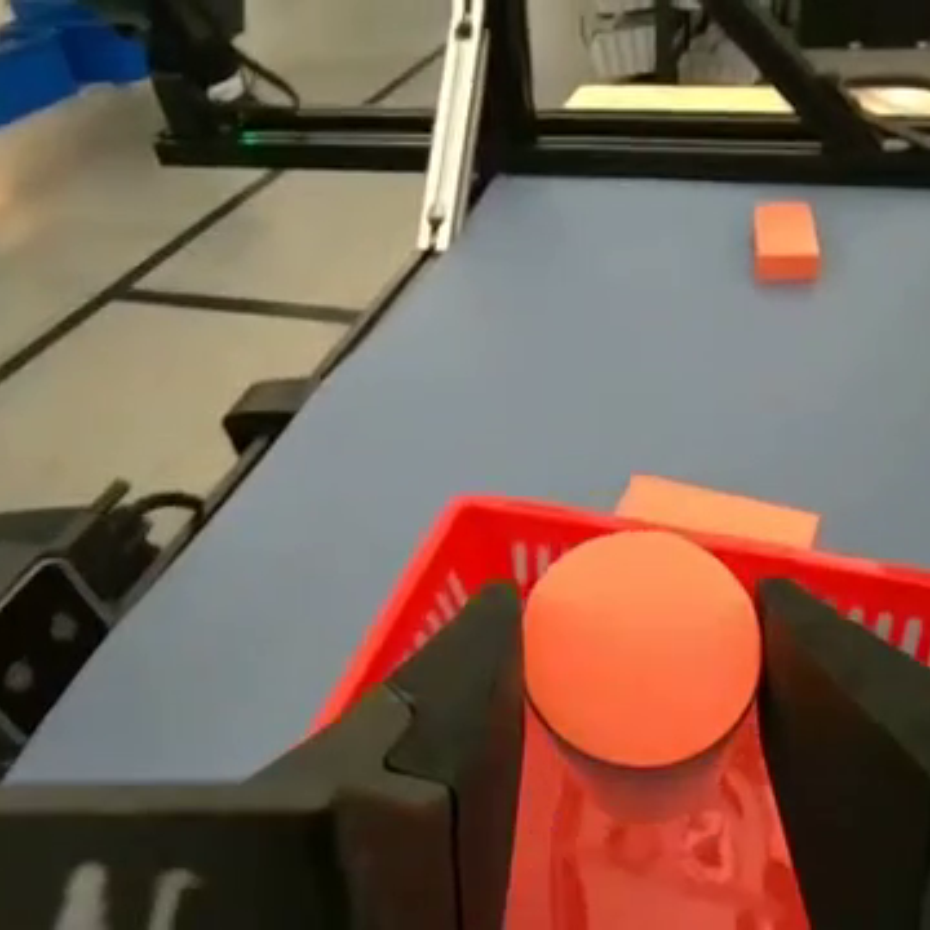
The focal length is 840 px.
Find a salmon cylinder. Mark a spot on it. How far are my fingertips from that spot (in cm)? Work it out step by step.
Where the fingertips would meet: at (631, 611), depth ≈ 10.9 cm
Salmon cylinder: at (641, 623), depth ≈ 9.2 cm
Forward = object depth - fingertip depth = 9.2 - 10.9 = -1.7 cm
Right of the fingertips ≈ -0.1 cm
Down from the fingertips ≈ -0.2 cm
Distance = sqrt(forward^2 + right^2 + down^2) = sqrt((-1.7)^2 + (-0.1)^2 + (-0.2)^2) = 1.7 cm
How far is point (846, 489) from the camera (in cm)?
29.6
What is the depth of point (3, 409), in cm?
179.7
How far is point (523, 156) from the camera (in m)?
0.527
